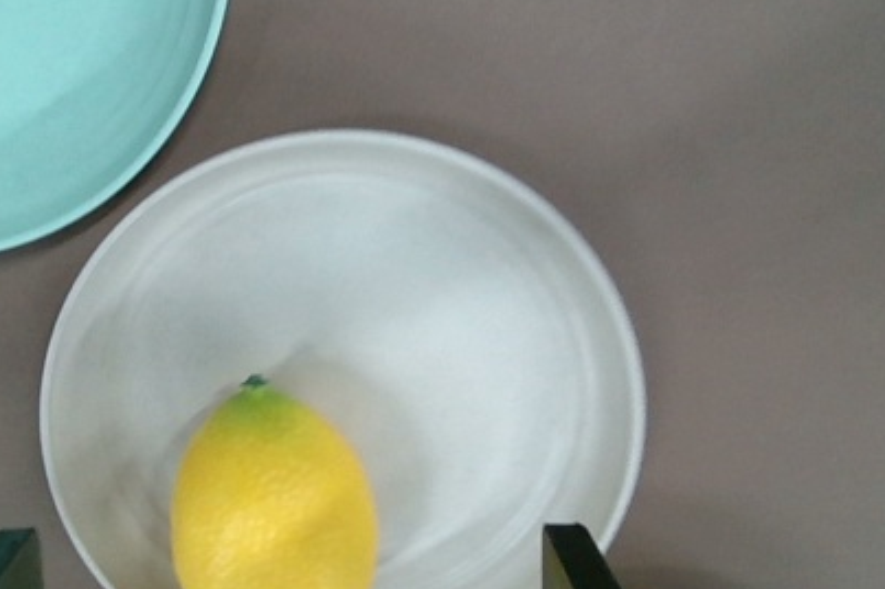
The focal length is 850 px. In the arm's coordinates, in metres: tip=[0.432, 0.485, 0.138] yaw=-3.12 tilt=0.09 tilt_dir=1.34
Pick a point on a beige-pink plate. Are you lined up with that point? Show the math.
Beige-pink plate: at (477, 293)
Going straight down, the gripper lands at: (322, 329)
Error right in the picture ≈ 0.052 m
Error up in the picture ≈ 0.013 m
Picture right, in the arm's axes = (cos(yaw), sin(yaw)) = (cos(-3.12), sin(-3.12)) = (-1.000, -0.022)
Picture up, in the arm's axes = (-sin(yaw), cos(yaw)) = (0.022, -1.000)
Move = error right × picture right + error up × picture up = 0.052 × (-1.000, -0.022) + 0.013 × (0.022, -1.000) = (-0.052, -0.014) m
Goal = tip + move = (0.432, 0.485) + (-0.052, -0.014) = (0.380, 0.471) m
Length of the move = √((-0.052)² + (-0.014)²) = 0.054 m
Lined up (within 0.02 m)? 0.054 ≥ 0.02, so no
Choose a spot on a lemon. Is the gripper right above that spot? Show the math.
Lemon: at (275, 524)
Going straight down, the gripper lands at: (322, 329)
Error right in the picture ≈ -0.012 m
Error up in the picture ≈ -0.040 m
Picture right, in the arm's axes = (cos(yaw), sin(yaw)) = (cos(-3.12), sin(-3.12)) = (-1.000, -0.022)
Picture up, in the arm's axes = (-sin(yaw), cos(yaw)) = (0.022, -1.000)
Move = error right × picture right + error up × picture up = -0.012 × (-1.000, -0.022) + (-0.040) × (0.022, -1.000) = (0.011, 0.040) m
Goal = tip + move = (0.432, 0.485) + (0.011, 0.040) = (0.443, 0.525) m
Length of the move = √(0.011² + 0.040²) = 0.041 m
Lined up (within 0.02 m)? 0.041 ≥ 0.02, so no
